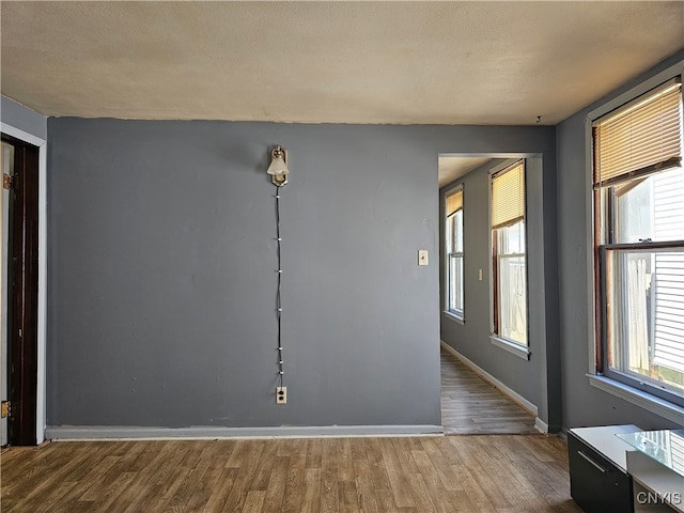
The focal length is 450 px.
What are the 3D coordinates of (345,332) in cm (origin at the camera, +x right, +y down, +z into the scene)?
(3, 57, 339)

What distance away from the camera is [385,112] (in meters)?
3.18

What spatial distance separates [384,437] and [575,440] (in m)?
1.35

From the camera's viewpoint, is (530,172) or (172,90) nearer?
(172,90)

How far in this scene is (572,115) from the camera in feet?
10.6

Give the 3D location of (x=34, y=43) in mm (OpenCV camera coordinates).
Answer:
(-1465, -1016, 2164)

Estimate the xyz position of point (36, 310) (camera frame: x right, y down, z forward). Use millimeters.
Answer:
(-2152, 381, 3201)

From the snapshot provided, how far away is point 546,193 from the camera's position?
11.4 feet

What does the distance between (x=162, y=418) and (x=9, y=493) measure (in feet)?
3.18

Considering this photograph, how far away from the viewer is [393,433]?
11.0ft

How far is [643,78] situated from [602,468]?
2.08 m

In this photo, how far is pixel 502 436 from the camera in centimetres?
335

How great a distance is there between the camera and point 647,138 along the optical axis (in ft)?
8.26

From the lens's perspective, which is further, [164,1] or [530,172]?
[530,172]

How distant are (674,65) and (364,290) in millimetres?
2234

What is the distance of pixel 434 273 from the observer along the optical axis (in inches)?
135

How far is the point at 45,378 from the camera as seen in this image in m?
3.27

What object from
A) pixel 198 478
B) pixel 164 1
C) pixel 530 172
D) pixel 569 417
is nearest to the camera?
pixel 164 1

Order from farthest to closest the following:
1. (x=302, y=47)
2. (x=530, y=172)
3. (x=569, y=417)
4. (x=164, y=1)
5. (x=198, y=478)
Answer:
(x=530, y=172) → (x=569, y=417) → (x=198, y=478) → (x=302, y=47) → (x=164, y=1)

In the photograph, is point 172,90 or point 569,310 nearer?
point 172,90

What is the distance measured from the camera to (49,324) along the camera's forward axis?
130 inches

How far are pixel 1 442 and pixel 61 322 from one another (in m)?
0.86

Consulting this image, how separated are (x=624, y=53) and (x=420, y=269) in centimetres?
181
